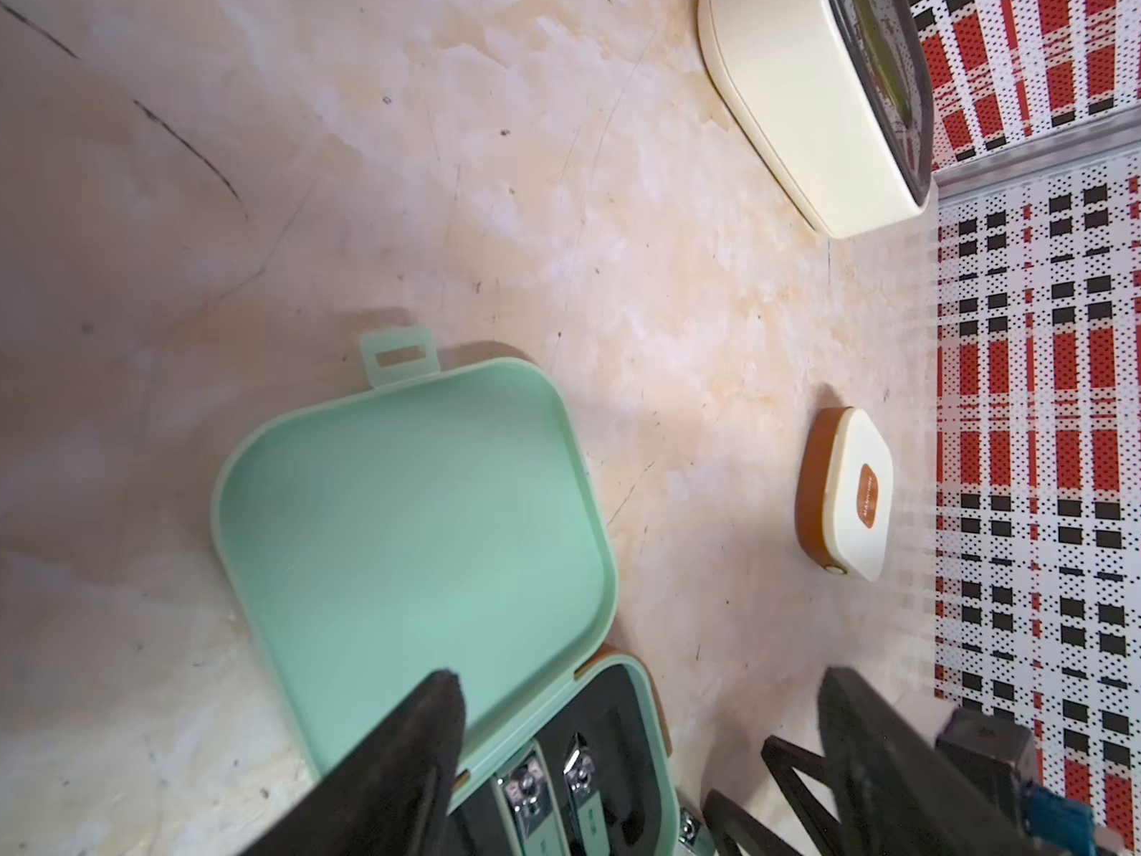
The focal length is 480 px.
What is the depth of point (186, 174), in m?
0.11
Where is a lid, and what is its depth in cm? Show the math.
Position in the image: (410, 525)
Edge pixels: (355, 395), (504, 736)
Size in pixels = sqrt((504 - 355)**2 + (736 - 395)**2) = 372 px
Physical size ~ 10.7 cm
Depth = focal length * physical size / size in pixels = 480 * 10.7 / 372 = 13.8 cm
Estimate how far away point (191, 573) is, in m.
0.11
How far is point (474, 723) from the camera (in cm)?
15.1
